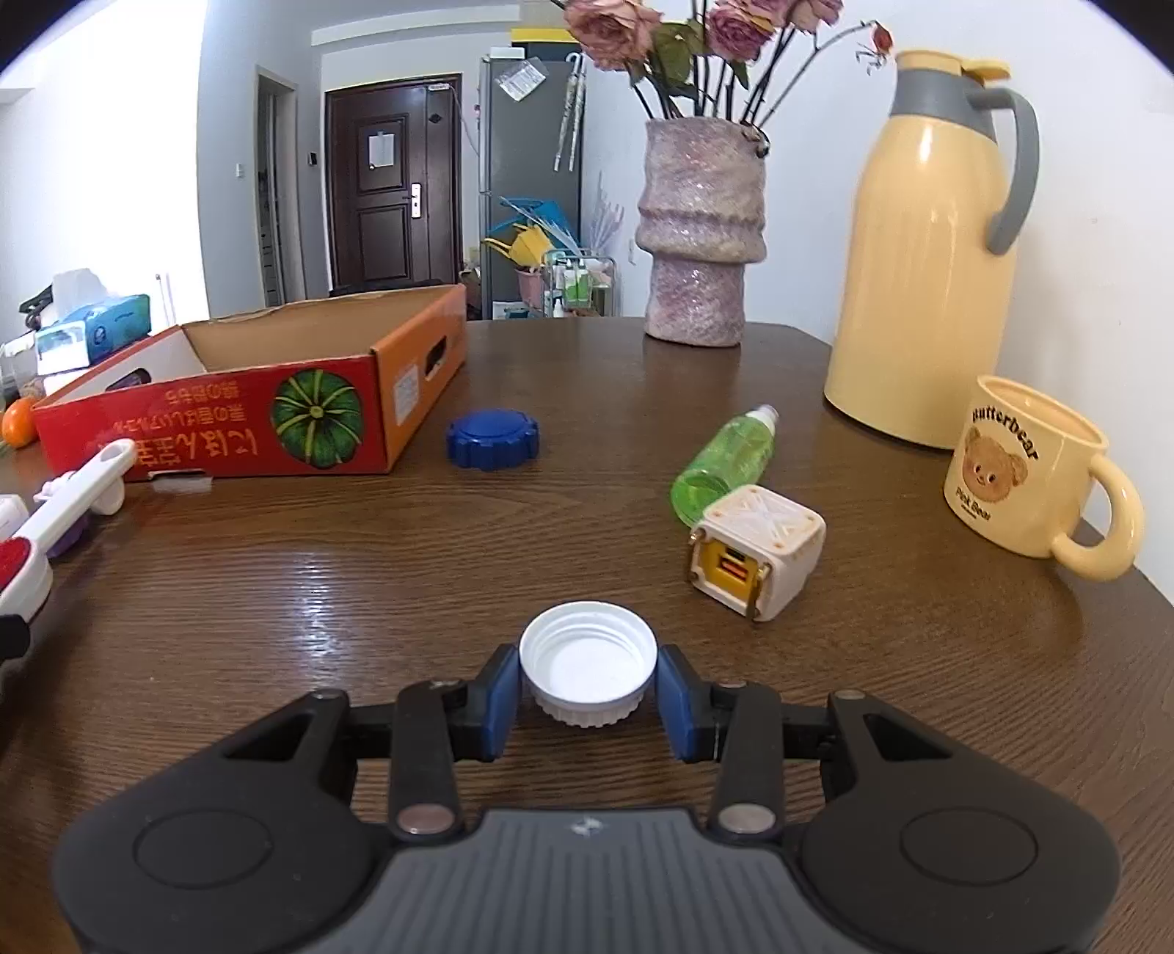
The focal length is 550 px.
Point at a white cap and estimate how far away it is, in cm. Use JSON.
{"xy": [589, 665], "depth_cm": 14.2}
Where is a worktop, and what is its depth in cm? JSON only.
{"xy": [365, 588], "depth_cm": 21.0}
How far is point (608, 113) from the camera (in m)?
1.819
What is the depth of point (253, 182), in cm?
236.0
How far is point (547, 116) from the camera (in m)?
2.287
